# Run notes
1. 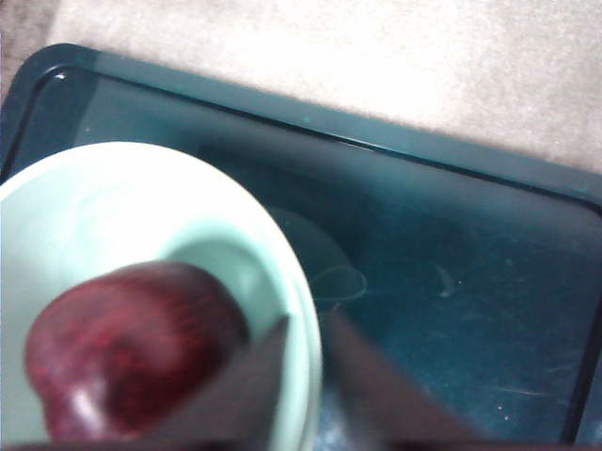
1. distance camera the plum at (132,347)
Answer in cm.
10.5 centimetres
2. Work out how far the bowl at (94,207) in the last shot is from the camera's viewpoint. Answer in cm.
14.0 centimetres
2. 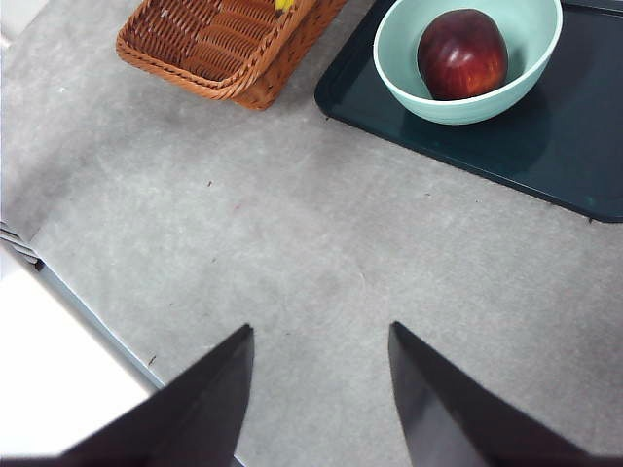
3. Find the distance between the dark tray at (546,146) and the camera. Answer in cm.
30.0 centimetres
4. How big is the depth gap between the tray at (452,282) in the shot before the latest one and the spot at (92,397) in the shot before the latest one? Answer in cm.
4.9 centimetres
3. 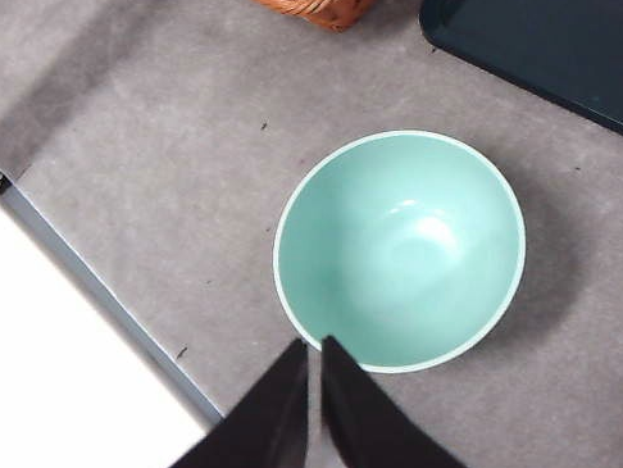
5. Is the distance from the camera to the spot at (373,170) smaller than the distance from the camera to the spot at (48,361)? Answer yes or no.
yes
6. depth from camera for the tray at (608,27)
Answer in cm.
32.4 centimetres
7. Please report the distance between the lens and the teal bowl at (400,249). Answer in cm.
31.7 centimetres
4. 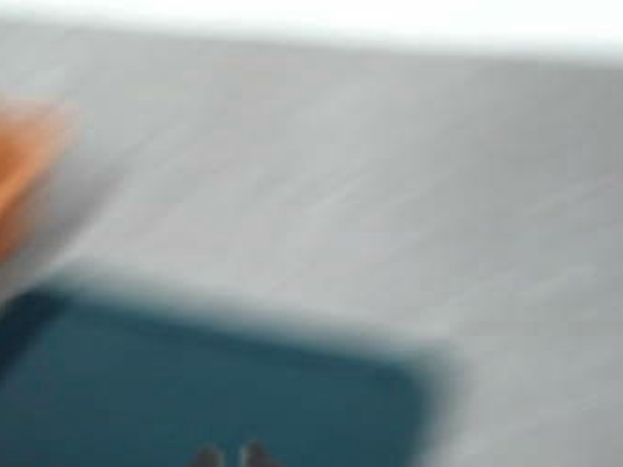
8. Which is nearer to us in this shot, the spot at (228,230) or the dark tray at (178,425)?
the dark tray at (178,425)
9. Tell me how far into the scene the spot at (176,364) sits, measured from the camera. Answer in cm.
45.1 centimetres
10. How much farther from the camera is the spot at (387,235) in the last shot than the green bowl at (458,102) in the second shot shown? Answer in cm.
26.0 centimetres
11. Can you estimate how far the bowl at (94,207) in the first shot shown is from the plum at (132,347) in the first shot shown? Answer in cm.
5.7 centimetres
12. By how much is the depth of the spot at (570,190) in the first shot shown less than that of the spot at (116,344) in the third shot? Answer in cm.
23.2 centimetres
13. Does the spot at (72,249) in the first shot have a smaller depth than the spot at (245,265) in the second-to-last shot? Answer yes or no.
yes
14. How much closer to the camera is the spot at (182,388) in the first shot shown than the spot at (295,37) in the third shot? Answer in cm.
29.9 centimetres
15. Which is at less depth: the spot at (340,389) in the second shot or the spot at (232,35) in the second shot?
the spot at (340,389) in the second shot
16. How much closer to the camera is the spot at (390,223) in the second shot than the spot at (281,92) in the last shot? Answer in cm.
35.1 centimetres
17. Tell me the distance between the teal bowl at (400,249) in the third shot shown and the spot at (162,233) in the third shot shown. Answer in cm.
16.6 centimetres
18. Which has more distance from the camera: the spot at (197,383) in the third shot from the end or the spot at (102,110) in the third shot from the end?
the spot at (102,110) in the third shot from the end
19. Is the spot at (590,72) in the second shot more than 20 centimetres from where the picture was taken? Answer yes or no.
yes
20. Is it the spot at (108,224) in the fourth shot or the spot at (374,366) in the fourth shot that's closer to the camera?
the spot at (374,366) in the fourth shot
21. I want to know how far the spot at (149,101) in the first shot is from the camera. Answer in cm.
18.0 centimetres
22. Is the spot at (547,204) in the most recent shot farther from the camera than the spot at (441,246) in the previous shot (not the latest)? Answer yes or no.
yes
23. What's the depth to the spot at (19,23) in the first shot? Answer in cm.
20.1 centimetres
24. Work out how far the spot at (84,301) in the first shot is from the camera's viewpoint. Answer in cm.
11.2 centimetres
